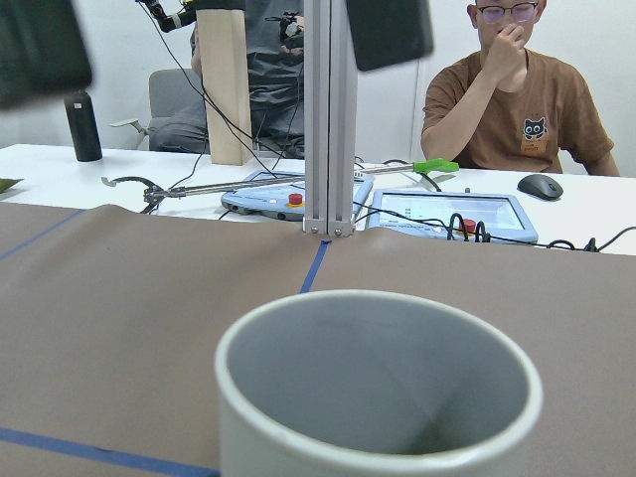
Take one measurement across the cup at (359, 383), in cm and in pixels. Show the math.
True size ≈ 8.5 cm
Opposite edges: (219, 383), (540, 383)
Size in pixels = 540 - 219 = 321 px
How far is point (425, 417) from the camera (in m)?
0.164
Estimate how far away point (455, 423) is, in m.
0.154
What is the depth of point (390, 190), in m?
1.025
